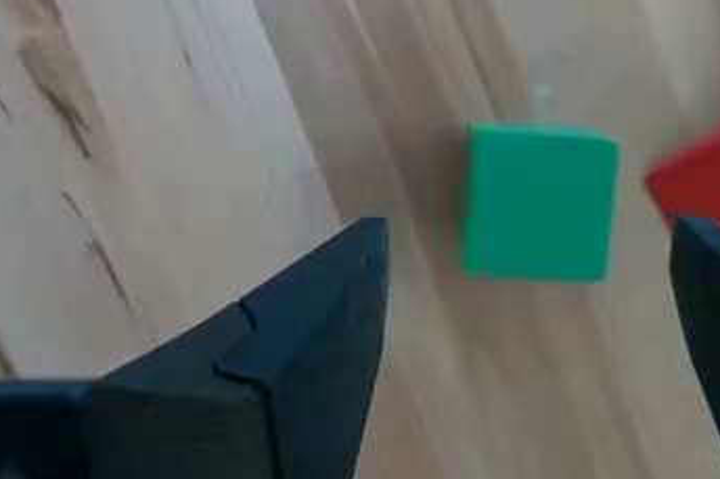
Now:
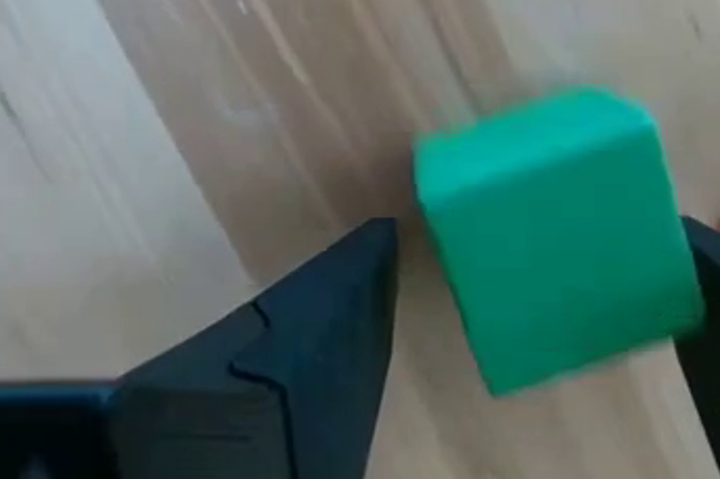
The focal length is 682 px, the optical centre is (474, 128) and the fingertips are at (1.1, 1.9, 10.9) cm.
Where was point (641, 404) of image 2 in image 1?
[592, 308]
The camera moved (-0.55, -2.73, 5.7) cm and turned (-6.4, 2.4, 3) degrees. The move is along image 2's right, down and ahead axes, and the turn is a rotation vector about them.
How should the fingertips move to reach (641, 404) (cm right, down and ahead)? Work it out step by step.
In image 1: (592, 308)
Lens distortion: small
Without the rotation = (592, 308) rotated by (6.4, -2.4, -3) degrees = (567, 222)
Parallax in y = 222 − 404 = -182 px
Pixels from centre = 222 − 128 = 94 px
Depth = (focal length × move down − pixels from centre × move ahead) ÷ parallax = (682 × (-2.73) − 94 × 5.7) ÷ (-182) = (-1861.86 − 535.8) ÷ (-182) = -2397.66 ÷ (-182) = 13.2 cm
Right of the camera = (x − centre x) × depth ÷ focal length = (641 − 474) × 13.2 ÷ 682 = 3.2 cm
Down from the camera = (y − centre y) × depth ÷ focal length = (404 − 128) × 13.2 ÷ 682 = 5.3 cm
From the fingertips = (right, down, depth) − fingertips = (3.2, 5.3, 13.2) − (1.1, 1.9, 10.9) = (2.1, 3.4, 2.3) cm
Would the fingertips close on that exact spot? no
